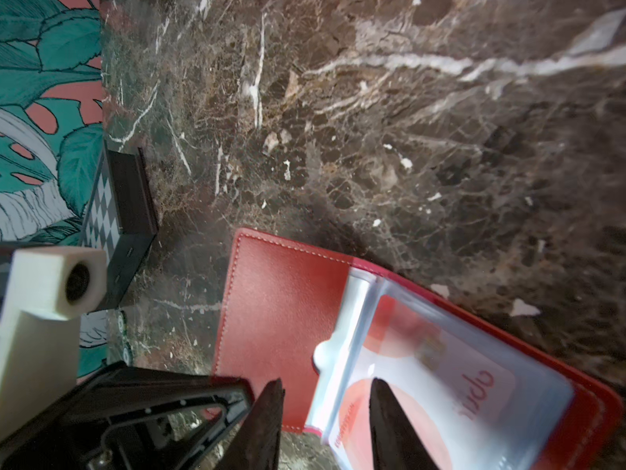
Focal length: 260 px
(1) Which one is farther, camera-wise: the point at x=275, y=355 or the point at x=469, y=178?
Solution: point at x=275, y=355
(2) depth of the point at x=568, y=426
Give it in centimetres.
Solution: 7.8
(3) The point at x=500, y=402 and the point at x=262, y=156: how much farther off is the second one in centimetres?
Solution: 10.5
